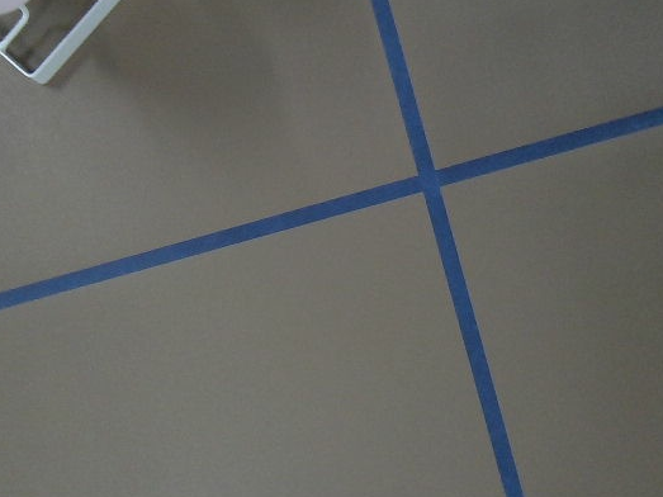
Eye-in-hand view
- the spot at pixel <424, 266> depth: 34.0cm
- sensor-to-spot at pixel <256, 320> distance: 34.2cm
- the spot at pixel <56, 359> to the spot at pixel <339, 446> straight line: 17.5cm
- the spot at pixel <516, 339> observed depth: 33.8cm
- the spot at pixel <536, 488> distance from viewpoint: 33.7cm
